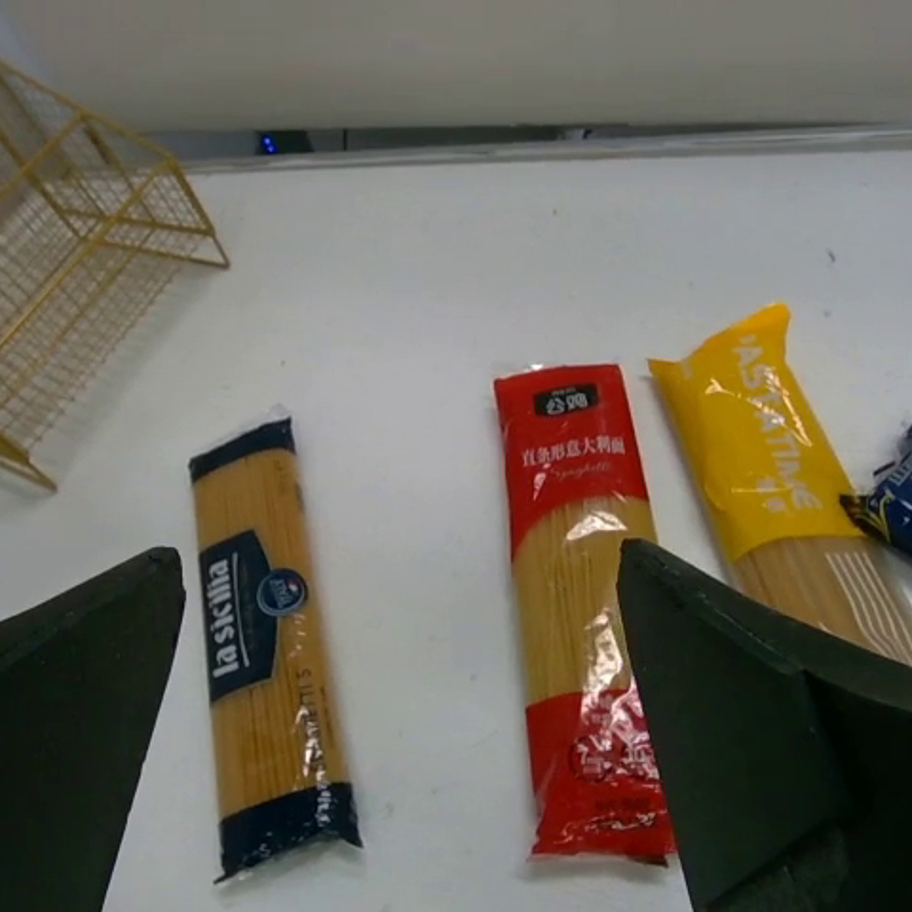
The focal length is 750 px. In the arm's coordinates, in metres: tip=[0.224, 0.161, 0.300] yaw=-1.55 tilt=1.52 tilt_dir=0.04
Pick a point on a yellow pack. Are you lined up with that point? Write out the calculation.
Yellow pack: pixel (766, 466)
Spot straight below the gripper: (558, 820)
Error right in the picture ≈ 0.135 m
Error up in the picture ≈ 0.169 m
Picture right, in the arm's axes = (cos(yaw), sin(yaw)) = (cos(-1.55), sin(-1.55)) = (0.021, -1.000)
Picture up, in the arm's axes = (-sin(yaw), cos(yaw)) = (1.000, 0.021)
Move = error right × picture right + error up × picture up = 0.135 × (0.021, -1.000) + 0.169 × (1.000, 0.021) = (0.172, -0.131) m
Goal = tip + move = (0.224, 0.161) + (0.172, -0.131) = (0.396, 0.030) m
Length of the move = √(0.172² + (-0.131)²) = 0.216 m
Lined up (within 0.02 m)? 0.216 ≥ 0.02, so no
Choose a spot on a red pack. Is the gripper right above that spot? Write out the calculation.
Red pack: pixel (576, 483)
Spot straight below the gripper: (558, 820)
Error right in the picture ≈ 0.031 m
Error up in the picture ≈ 0.176 m
Picture right, in the arm's axes = (cos(yaw), sin(yaw)) = (cos(-1.55), sin(-1.55)) = (0.021, -1.000)
Picture up, in the arm's axes = (-sin(yaw), cos(yaw)) = (1.000, 0.021)
Move = error right × picture right + error up × picture up = 0.031 × (0.021, -1.000) + 0.176 × (1.000, 0.021) = (0.177, -0.027) m
Goal = tip + move = (0.224, 0.161) + (0.177, -0.027) = (0.401, 0.134) m
Length of the move = √(0.177² + (-0.027)²) = 0.179 m
Lined up (within 0.02 m)? 0.179 ≥ 0.02, so no
